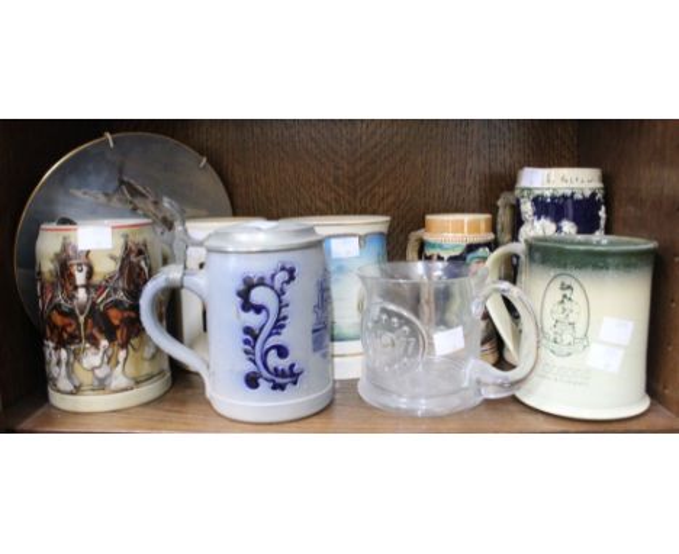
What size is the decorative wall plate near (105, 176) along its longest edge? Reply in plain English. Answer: About 172 mm, I think.
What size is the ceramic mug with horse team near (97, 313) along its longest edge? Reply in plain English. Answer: About 141 mm, I think.
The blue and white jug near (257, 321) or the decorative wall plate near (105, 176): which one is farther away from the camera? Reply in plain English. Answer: It's the decorative wall plate.
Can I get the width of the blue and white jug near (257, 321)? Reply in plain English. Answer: That'd be about 128 mm.
